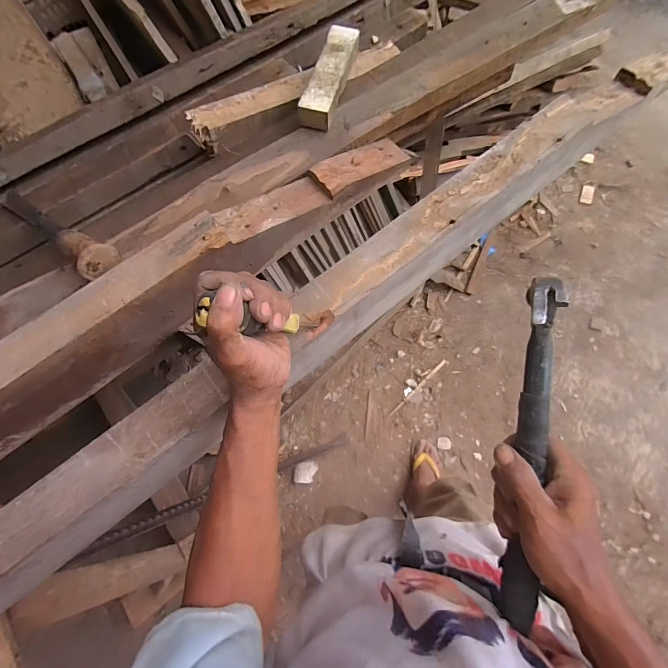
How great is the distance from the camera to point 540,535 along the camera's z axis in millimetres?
289

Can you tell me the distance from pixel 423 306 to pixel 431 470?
0.63 meters

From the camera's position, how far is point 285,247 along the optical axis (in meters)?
0.55

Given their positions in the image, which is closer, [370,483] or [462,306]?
[370,483]

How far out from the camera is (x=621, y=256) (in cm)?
151.4

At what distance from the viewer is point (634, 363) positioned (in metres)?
1.36

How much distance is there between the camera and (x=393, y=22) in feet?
2.15

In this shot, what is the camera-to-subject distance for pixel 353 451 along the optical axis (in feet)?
4.17

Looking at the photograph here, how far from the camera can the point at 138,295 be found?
1.397ft

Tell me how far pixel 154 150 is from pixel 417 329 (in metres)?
1.11

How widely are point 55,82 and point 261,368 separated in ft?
2.45

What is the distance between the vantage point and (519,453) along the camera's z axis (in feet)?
1.08

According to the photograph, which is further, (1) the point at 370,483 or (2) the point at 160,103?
(1) the point at 370,483

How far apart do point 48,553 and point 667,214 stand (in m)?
2.20

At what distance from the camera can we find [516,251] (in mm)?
1517

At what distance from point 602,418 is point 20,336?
5.277ft

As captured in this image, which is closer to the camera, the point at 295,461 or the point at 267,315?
the point at 267,315

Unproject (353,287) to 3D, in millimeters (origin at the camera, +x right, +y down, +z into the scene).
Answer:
(23, -53, 413)

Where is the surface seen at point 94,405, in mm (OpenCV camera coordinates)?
(-770, 230, 1165)

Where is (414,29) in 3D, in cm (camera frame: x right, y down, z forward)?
(14.5, -54.9, 65.3)

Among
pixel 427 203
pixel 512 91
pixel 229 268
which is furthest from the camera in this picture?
pixel 512 91

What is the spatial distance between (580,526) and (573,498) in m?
0.02

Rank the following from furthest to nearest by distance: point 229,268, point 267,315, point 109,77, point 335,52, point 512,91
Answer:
point 512,91 → point 109,77 → point 335,52 → point 229,268 → point 267,315
